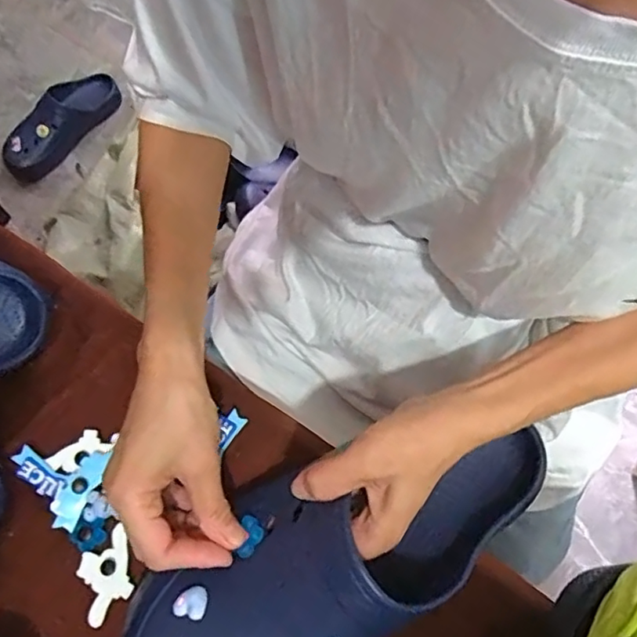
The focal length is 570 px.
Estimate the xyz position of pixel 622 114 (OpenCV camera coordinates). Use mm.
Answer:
(107, -72, 211)

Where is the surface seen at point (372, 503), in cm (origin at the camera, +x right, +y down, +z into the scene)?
(3.0, 10.5, 32.5)

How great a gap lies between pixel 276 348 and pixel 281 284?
2.38 inches

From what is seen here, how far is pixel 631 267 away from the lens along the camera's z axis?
0.281 m

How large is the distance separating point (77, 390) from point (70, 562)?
126 mm

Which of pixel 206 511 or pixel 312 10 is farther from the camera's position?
pixel 206 511

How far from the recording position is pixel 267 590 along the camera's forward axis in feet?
1.060

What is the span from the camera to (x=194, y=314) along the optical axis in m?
0.355

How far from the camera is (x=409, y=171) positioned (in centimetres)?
31.3

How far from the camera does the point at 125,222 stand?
1099mm

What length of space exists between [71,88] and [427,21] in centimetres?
133.7

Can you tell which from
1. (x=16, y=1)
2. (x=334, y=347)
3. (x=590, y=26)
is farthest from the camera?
(x=16, y=1)

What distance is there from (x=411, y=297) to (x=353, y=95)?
20.7cm

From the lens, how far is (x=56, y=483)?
1.310 feet

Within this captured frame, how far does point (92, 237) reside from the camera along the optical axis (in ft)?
3.818

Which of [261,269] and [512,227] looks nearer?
[512,227]

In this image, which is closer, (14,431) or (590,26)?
(590,26)

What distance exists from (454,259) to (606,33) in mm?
214

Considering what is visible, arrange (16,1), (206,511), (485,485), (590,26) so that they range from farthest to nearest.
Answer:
1. (16,1)
2. (485,485)
3. (206,511)
4. (590,26)

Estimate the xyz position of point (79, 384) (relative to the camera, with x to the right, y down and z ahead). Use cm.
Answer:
(-18.8, 5.2, 44.1)

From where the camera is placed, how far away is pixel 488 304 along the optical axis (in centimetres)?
38.3

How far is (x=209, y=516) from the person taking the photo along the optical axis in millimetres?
331

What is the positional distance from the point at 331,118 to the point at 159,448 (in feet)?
0.671
